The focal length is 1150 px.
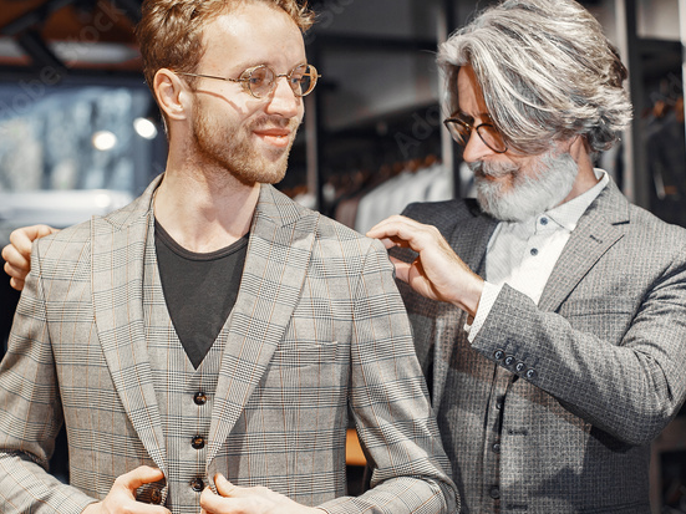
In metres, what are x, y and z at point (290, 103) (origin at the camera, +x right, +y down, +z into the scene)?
(-0.08, -0.22, 1.67)

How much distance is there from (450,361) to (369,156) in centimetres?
382

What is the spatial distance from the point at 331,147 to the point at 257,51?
4377mm

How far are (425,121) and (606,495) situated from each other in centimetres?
321

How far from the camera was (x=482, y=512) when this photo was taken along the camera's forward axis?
6.18 ft

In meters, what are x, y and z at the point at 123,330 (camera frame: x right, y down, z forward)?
(-0.31, 0.10, 1.63)

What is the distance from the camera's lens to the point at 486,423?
6.26ft

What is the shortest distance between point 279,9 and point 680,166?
2555 mm

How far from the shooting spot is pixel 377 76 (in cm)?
618

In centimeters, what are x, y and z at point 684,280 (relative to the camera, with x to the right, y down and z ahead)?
(58, 4, 194)

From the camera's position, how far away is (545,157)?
198 centimetres

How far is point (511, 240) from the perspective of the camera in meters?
2.09

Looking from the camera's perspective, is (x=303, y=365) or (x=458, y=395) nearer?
(x=303, y=365)

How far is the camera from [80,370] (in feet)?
5.44

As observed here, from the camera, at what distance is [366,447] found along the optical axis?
1698 mm

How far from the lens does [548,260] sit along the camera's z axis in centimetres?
202

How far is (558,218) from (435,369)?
1.14ft

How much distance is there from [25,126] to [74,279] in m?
6.40

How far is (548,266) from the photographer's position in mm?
2013

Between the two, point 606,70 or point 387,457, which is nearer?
point 387,457

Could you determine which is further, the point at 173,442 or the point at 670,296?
the point at 670,296
